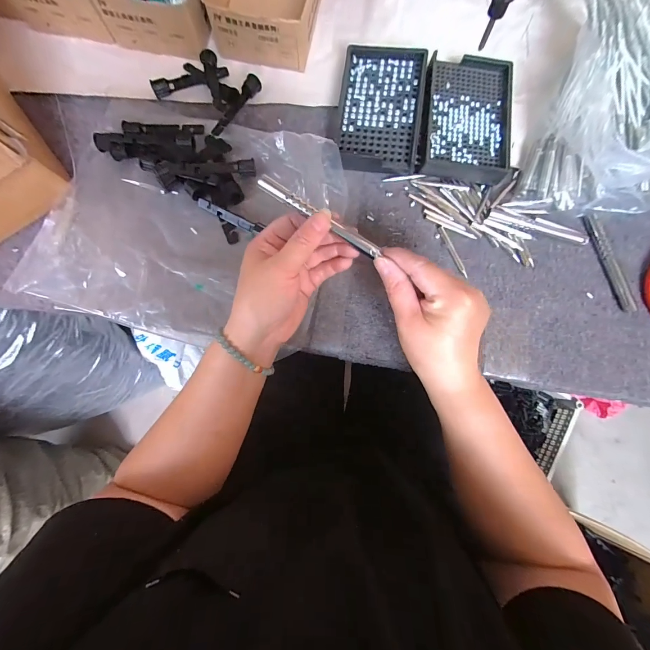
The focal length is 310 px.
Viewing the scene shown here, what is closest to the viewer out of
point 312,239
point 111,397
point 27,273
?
point 312,239

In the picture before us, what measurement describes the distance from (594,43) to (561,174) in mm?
141

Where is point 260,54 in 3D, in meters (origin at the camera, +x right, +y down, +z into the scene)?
(-0.074, -0.309, 0.358)

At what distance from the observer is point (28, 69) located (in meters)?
0.358

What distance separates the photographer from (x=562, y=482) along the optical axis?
3.018ft

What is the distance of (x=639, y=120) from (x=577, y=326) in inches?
8.72

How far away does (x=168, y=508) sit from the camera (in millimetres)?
251

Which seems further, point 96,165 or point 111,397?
point 111,397

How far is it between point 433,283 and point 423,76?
268mm

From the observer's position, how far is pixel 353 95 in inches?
13.67

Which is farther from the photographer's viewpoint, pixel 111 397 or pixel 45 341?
pixel 111 397

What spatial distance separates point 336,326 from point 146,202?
24.5 cm

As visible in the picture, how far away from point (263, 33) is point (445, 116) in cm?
21.3

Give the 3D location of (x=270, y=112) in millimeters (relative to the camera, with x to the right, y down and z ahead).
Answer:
(-63, -244, 360)

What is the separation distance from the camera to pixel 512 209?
13.28 inches

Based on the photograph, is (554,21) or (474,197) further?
(554,21)

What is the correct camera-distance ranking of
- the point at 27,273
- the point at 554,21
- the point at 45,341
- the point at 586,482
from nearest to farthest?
the point at 27,273, the point at 554,21, the point at 45,341, the point at 586,482

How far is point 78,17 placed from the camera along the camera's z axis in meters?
0.345

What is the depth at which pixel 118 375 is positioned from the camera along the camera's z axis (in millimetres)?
718

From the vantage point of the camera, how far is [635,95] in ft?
1.060

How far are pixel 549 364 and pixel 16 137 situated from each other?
533mm

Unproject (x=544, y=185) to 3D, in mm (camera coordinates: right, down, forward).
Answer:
(235, -149, 335)

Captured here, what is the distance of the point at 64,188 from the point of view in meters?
0.324
